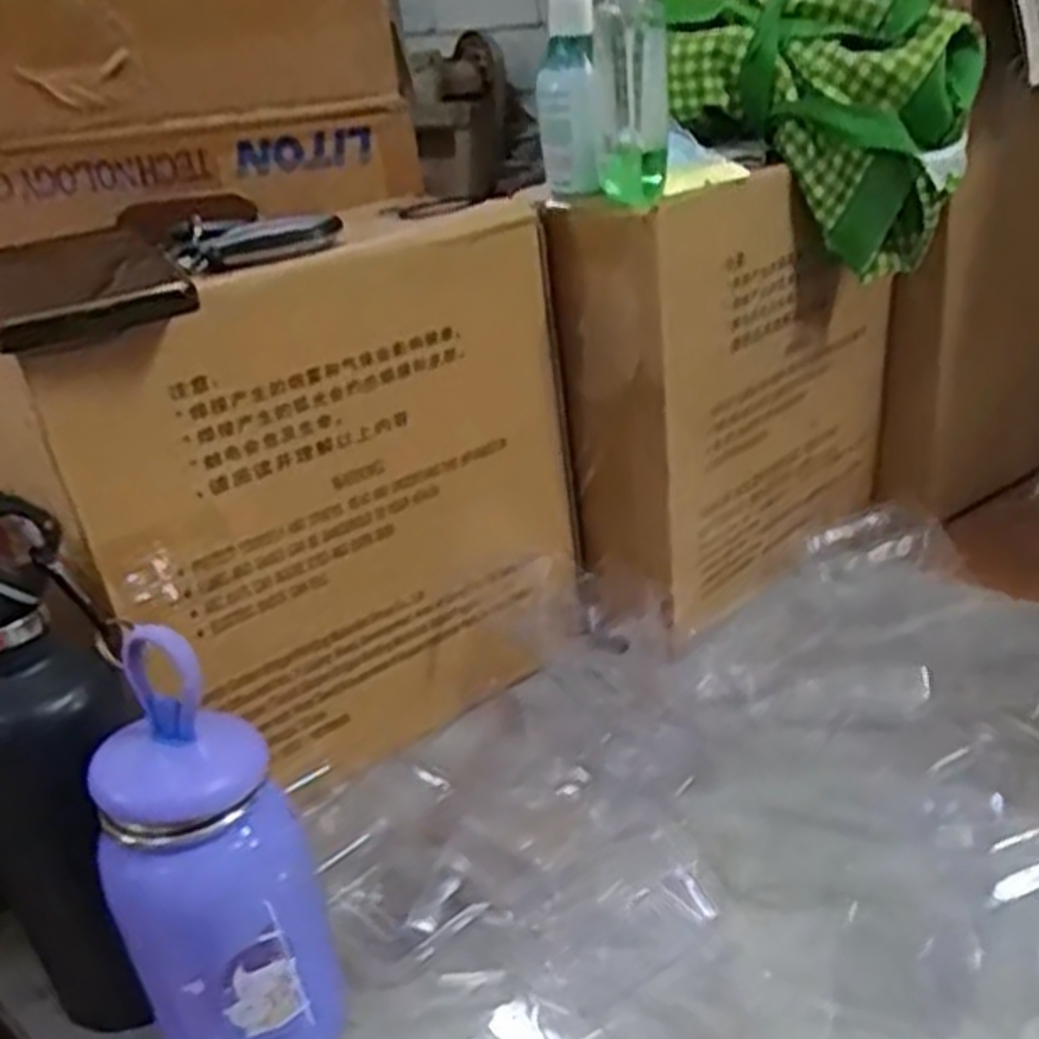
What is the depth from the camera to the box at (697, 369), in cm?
71.7
